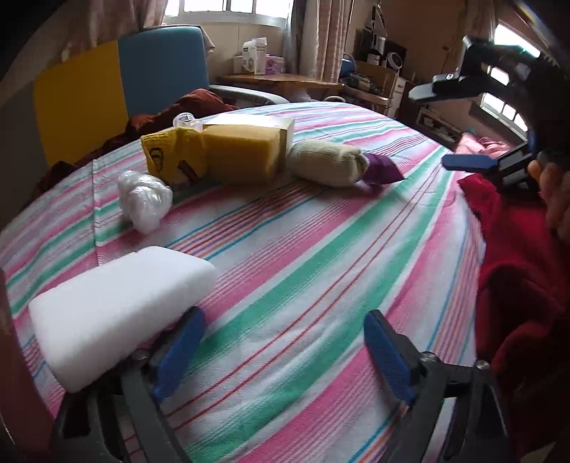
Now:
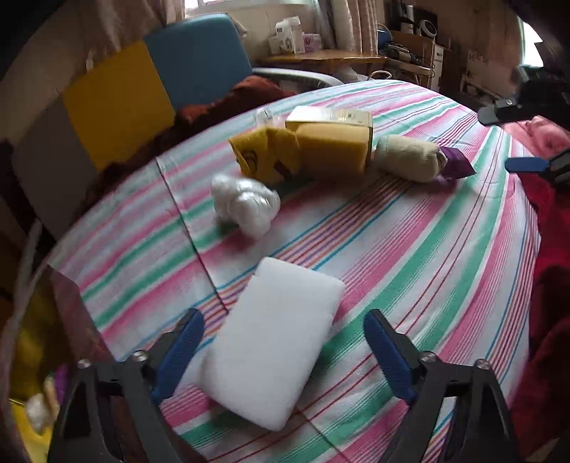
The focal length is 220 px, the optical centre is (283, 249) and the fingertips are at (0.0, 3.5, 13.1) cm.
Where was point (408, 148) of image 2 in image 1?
[323, 149]
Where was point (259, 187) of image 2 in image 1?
[155, 183]
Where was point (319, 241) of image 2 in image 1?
[206, 239]
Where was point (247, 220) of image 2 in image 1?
[134, 212]
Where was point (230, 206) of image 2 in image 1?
[126, 200]
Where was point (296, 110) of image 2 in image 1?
[220, 116]
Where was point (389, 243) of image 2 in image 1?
[283, 244]
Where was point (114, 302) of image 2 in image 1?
[27, 290]
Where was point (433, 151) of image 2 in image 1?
[350, 152]
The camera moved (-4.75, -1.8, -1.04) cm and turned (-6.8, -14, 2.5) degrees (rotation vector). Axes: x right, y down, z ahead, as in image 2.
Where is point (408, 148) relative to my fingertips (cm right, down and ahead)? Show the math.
In image 1: (323, 149)
Lens distortion: too large to triangulate
Depth: about 17.5 cm
Right of the camera: about 12.5 cm
Down from the camera: about -10.1 cm
Offset = (right, down, depth) - fingertips = (12.5, -10.1, 17.5) - (0.0, 3.5, 13.1) = (12.5, -13.6, 4.4) cm
Between the fingers? no
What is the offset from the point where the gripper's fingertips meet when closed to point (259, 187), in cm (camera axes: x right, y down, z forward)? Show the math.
In image 1: (155, 183)
Lens distortion: too large to triangulate
Depth: about 16.9 cm
Right of the camera = (x - centre x) * depth / focal length = (259 - 283) * 16.9 / 220 = -1.8 cm
Down from the camera = (y - centre y) * depth / focal length = (187 - 249) * 16.9 / 220 = -4.8 cm
Offset = (right, down, depth) - fingertips = (-1.8, -4.8, 16.9) - (0.0, 3.5, 13.1) = (-1.8, -8.3, 3.8) cm
Between the fingers? no
